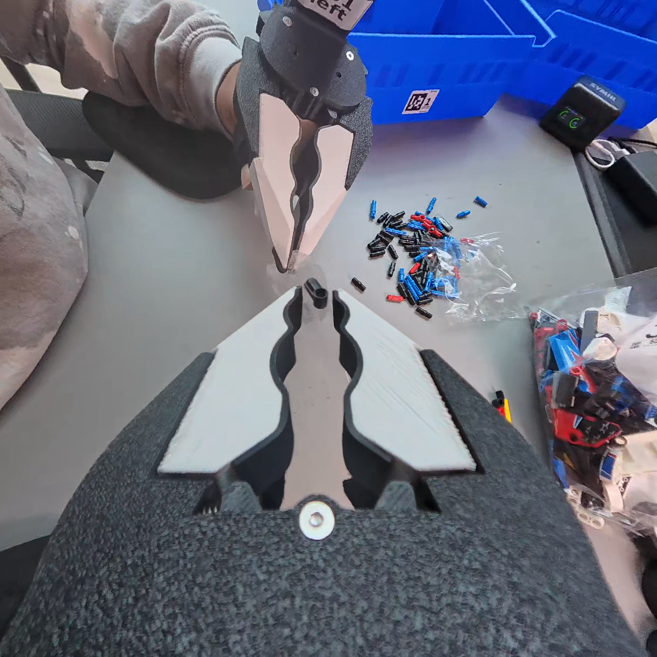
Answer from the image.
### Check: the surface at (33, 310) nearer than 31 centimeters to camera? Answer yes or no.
Yes

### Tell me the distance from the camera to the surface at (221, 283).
27.5 centimeters

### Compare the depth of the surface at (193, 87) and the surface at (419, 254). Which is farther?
The surface at (419, 254)

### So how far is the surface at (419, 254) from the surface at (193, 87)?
25.5 centimeters

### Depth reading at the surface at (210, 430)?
7.1 centimeters

